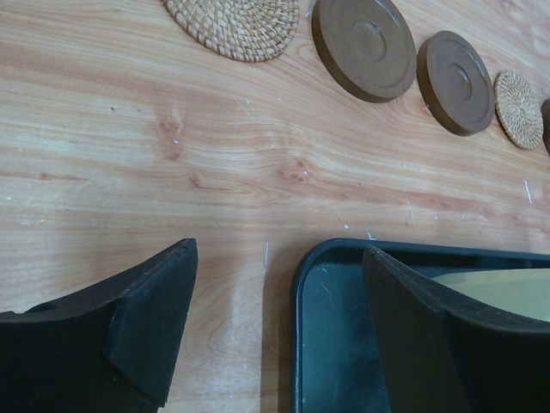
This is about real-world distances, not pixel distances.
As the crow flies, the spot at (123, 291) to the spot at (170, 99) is 15.0 centimetres.
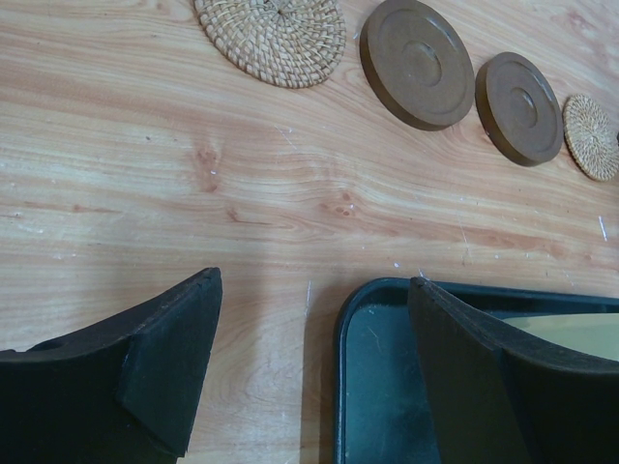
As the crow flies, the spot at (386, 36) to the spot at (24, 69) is 23.2 centimetres.
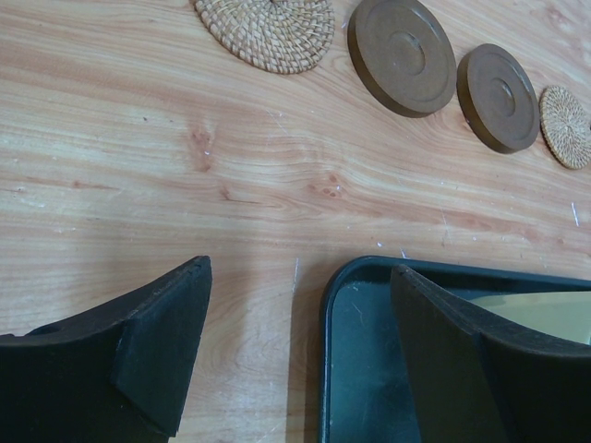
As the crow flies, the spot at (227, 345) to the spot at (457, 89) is 29.8 centimetres.
